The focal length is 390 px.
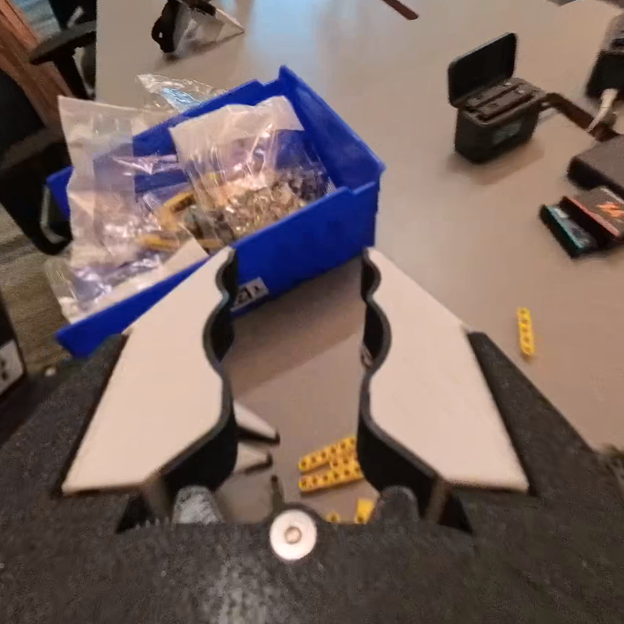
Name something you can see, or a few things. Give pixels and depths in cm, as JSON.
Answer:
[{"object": "blue bin", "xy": [312, 242], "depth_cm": 32.7}, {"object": "open black case", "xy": [493, 122], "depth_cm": 36.5}]

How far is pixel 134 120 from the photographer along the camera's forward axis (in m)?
0.381

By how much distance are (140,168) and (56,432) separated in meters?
0.398

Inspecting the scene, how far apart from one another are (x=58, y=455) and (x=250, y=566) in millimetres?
39

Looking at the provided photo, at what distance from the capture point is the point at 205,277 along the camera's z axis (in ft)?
0.372

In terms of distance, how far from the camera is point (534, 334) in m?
0.312

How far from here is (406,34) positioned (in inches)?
23.78

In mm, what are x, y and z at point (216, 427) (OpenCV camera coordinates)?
(-17, 21, 72)

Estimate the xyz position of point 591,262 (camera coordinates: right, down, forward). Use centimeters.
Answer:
(23.6, -4.3, 33.0)

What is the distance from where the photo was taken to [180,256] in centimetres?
35.9

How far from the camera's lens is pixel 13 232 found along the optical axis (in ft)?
5.990

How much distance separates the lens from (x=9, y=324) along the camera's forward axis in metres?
0.207

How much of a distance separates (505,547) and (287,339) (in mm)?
305

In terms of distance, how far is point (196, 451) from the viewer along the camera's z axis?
6.8cm

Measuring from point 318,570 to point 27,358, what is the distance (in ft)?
5.609
